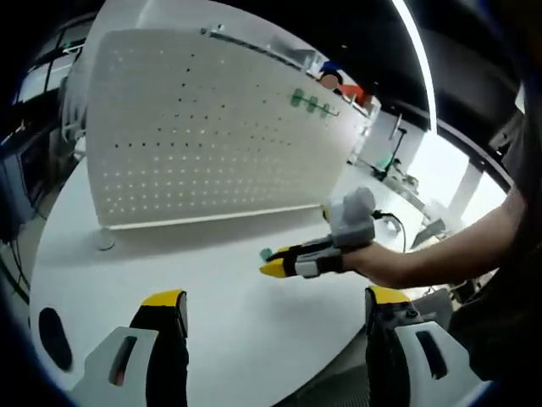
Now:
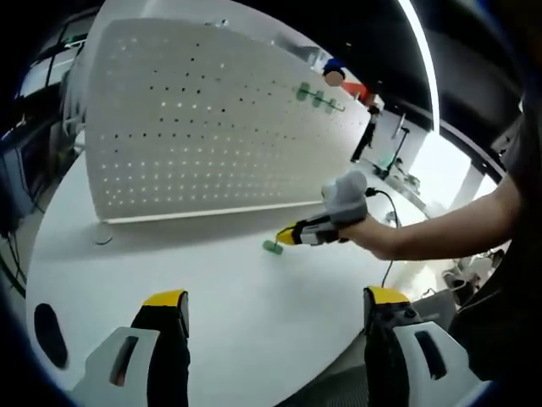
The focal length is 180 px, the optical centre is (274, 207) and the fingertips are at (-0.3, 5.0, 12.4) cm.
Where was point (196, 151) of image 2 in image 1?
[194, 159]
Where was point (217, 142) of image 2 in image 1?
[214, 149]
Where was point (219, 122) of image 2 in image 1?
[216, 130]
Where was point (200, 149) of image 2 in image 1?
[198, 157]
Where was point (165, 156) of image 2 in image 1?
[164, 164]
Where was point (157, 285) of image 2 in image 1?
[156, 287]
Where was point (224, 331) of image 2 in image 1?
[223, 335]
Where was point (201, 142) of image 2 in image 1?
[198, 150]
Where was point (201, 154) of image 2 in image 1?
[199, 162]
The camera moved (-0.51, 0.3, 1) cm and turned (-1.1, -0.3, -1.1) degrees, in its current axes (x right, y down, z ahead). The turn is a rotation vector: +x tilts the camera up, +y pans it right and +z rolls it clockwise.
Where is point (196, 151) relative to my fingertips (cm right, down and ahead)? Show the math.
Match in image 1: (194, 159)
Lens distortion: small
Without the rotation = (194, 159) rotated by (1.1, 0.3, 1.1) degrees = (196, 154)
Disparity in y = 154 − 151 = 3 px, too small to triangulate
Depth ≈ 29.2 cm
Right of the camera ≈ -13.9 cm
Down from the camera ≈ -10.0 cm
Offset = (right, down, depth) − fingertips = (-13.9, -10.0, 29.2) − (-0.3, 5.0, 12.4) = (-13.6, -15.0, 16.8) cm
Between the fingers? no
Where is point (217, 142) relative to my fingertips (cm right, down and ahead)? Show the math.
Match in image 1: (214, 149)
Lens distortion: small
Without the rotation = (214, 149) rotated by (1.1, 0.3, 1.1) degrees = (216, 144)
Disparity in y = 144 − 142 = 2 px, too small to triangulate
Depth ≈ 30.3 cm
Right of the camera ≈ -10.4 cm
Down from the camera ≈ -11.9 cm
Offset = (right, down, depth) − fingertips = (-10.4, -11.9, 30.3) − (-0.3, 5.0, 12.4) = (-10.1, -16.9, 17.9) cm
Between the fingers? no
